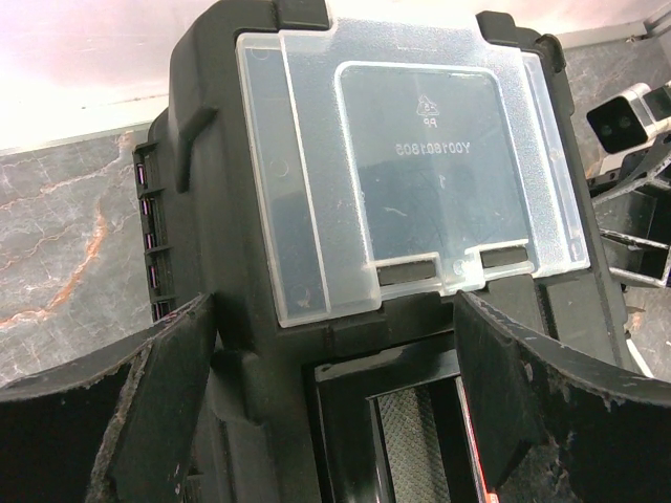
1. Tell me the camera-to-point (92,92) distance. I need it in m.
approx. 0.309 m
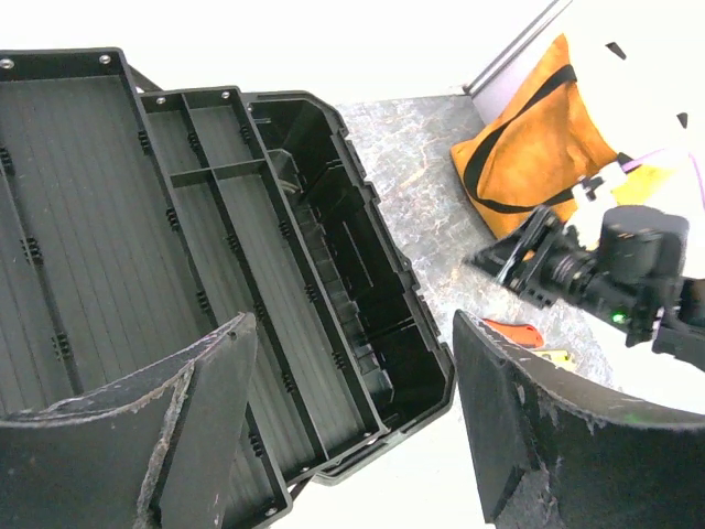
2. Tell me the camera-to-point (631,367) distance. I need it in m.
approx. 0.831 m
